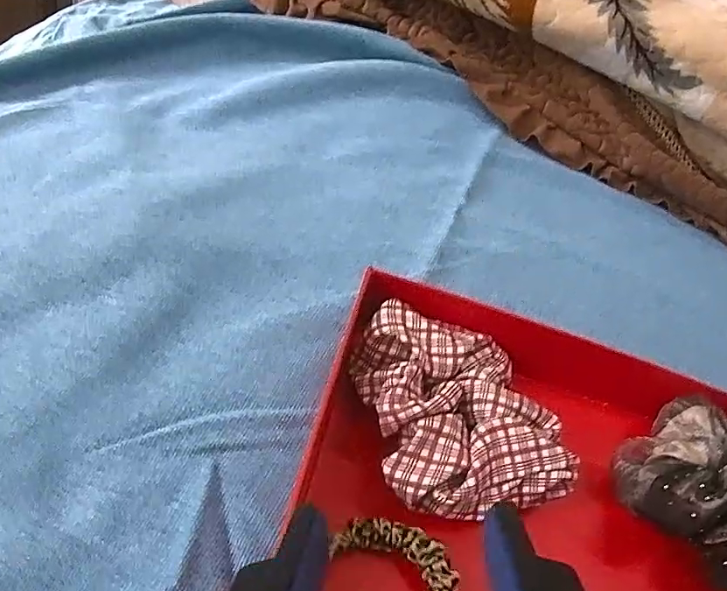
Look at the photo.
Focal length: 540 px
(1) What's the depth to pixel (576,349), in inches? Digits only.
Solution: 8.8
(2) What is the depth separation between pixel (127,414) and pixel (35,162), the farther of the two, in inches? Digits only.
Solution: 4.0
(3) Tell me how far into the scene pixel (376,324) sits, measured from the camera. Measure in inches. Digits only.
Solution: 8.1
